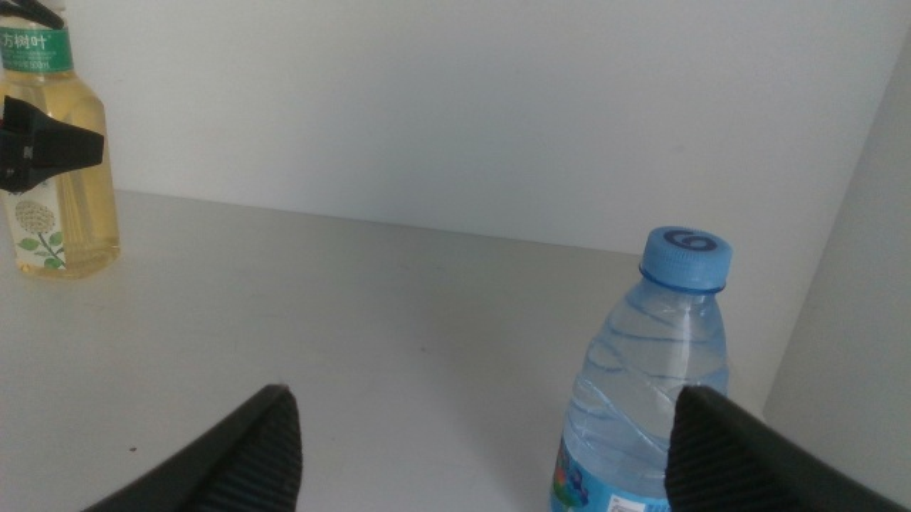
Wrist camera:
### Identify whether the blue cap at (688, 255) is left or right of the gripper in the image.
Right.

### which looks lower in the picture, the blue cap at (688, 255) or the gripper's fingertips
The gripper's fingertips.

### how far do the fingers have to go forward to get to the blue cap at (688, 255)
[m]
0.117m.

